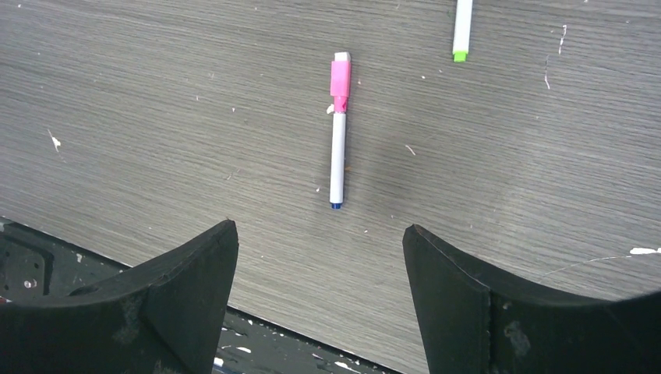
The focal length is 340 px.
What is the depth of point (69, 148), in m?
0.324
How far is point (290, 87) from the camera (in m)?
0.258
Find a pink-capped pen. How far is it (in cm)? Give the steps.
Position in the image: (341, 65)
Edges: (334, 208), (341, 52)
Size in the image = √((341 - 334)² + (208 - 52)²) = 156 px
Physical size ≈ 11.2 cm
Distance = focal length · physical size / size in the image = 340 · 11.2 / 156 = 24.4 cm
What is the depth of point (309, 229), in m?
0.274
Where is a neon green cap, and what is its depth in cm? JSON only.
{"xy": [460, 54], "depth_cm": 21.9}
